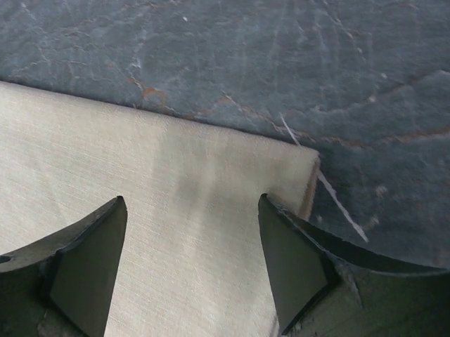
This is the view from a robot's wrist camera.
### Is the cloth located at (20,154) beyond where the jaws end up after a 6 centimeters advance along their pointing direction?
yes

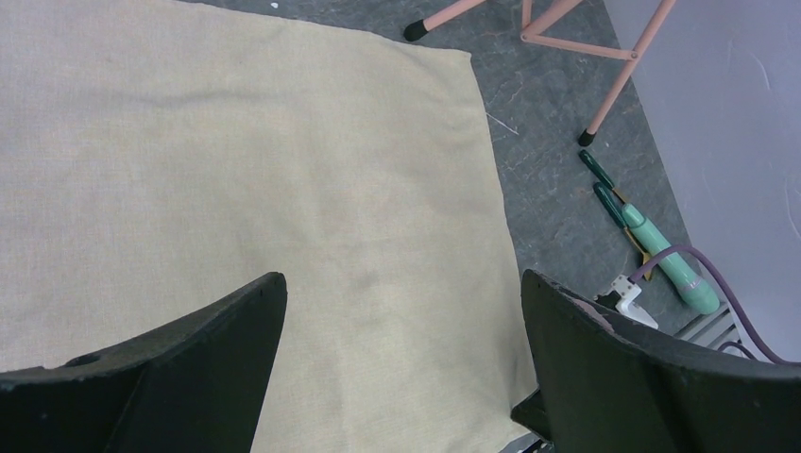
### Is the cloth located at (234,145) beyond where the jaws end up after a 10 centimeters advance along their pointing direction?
yes

